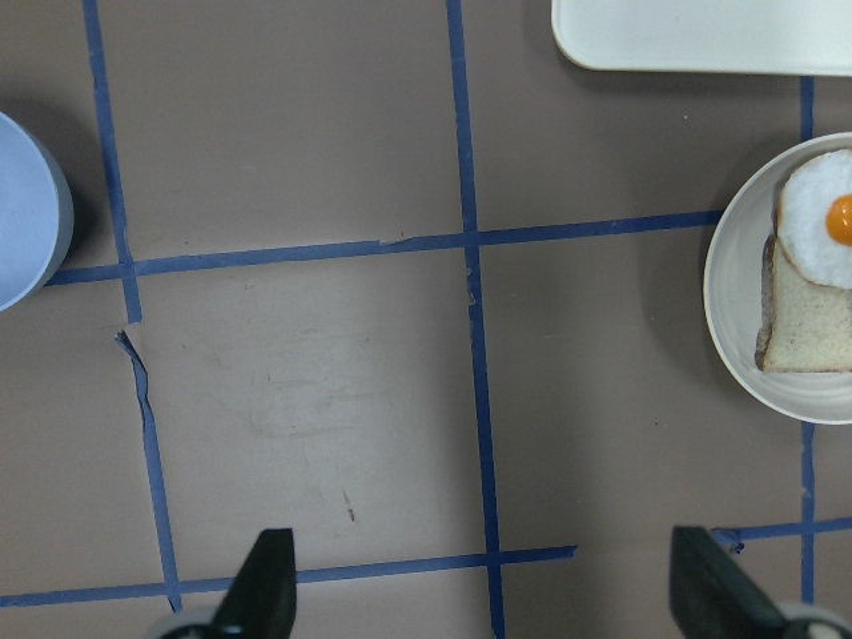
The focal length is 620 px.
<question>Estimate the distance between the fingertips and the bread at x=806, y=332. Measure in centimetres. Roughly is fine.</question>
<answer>37</answer>
